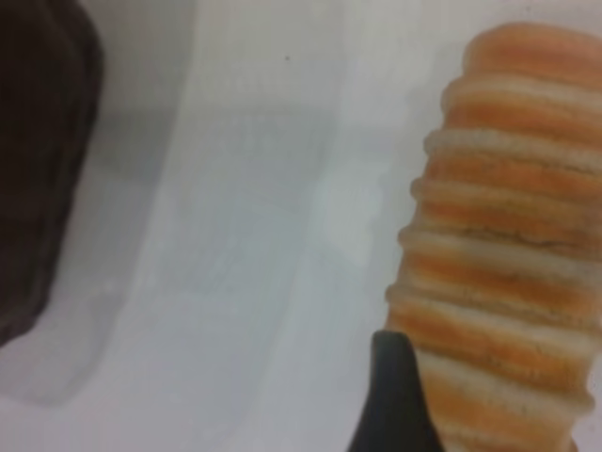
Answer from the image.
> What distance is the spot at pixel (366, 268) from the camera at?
approximately 0.215 meters
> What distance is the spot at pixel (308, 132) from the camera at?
approximately 0.227 meters
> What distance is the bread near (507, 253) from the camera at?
approximately 0.158 meters
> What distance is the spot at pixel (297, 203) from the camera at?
approximately 0.225 meters
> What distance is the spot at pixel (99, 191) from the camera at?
approximately 0.248 meters
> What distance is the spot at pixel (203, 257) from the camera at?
approximately 0.232 meters
